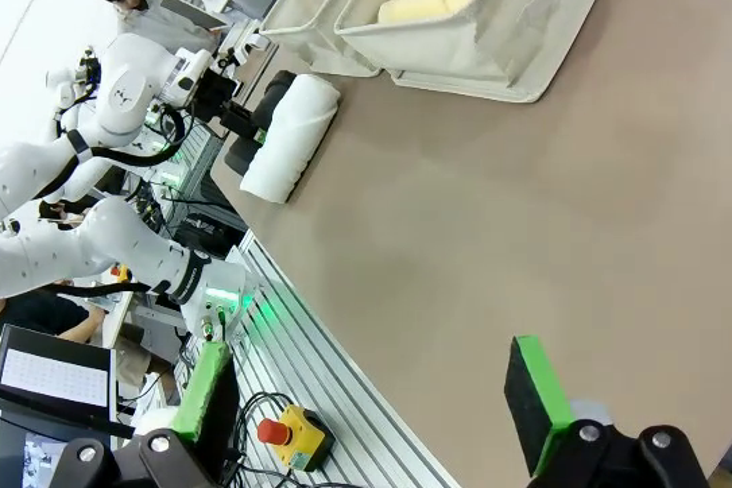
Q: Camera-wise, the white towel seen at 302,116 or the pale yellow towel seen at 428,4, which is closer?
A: The pale yellow towel
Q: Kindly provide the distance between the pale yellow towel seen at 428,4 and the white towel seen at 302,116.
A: Approximately 27.3 cm
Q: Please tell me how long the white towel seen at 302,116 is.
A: Approximately 20.7 cm
